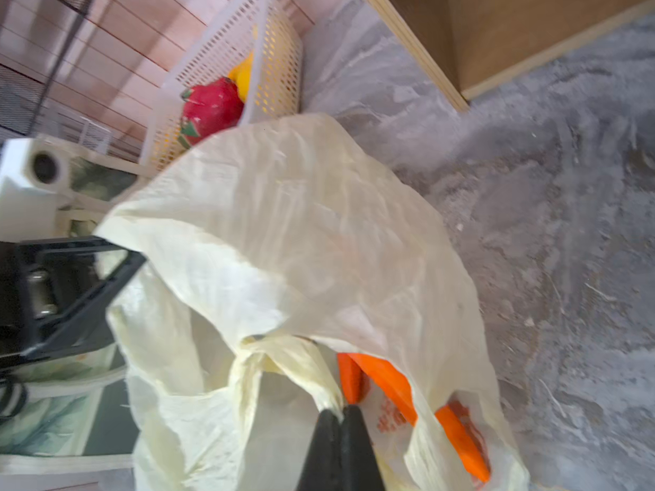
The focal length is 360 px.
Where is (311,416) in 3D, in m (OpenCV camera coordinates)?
(-0.007, 0.075, 0.174)

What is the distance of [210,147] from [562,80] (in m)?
0.27

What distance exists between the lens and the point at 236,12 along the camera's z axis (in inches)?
20.80

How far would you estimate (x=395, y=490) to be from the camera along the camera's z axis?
156mm

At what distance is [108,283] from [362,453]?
0.20 meters

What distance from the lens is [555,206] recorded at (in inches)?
9.80

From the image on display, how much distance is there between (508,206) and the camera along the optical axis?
0.27 m

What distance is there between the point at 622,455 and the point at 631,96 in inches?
8.24

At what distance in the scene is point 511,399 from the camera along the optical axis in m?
0.24

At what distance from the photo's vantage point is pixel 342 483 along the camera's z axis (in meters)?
0.07

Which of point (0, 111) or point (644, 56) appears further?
point (0, 111)

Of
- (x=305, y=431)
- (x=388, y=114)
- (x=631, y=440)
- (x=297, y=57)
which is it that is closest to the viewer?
(x=305, y=431)

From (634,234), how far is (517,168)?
8.7cm

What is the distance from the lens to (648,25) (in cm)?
23.2

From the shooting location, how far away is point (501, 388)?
24.8 centimetres

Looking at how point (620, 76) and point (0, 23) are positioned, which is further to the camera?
point (0, 23)

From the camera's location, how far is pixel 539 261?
249 mm

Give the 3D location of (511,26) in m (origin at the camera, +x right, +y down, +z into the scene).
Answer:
(0.152, -0.171, 0.282)

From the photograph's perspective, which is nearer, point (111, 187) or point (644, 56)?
point (644, 56)

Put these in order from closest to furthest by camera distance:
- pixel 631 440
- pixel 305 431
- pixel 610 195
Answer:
1. pixel 305 431
2. pixel 631 440
3. pixel 610 195

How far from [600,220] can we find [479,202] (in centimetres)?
8.3

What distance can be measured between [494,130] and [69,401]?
1.471 ft

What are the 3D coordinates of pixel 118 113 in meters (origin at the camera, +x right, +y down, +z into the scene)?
(-0.460, -0.275, 0.781)
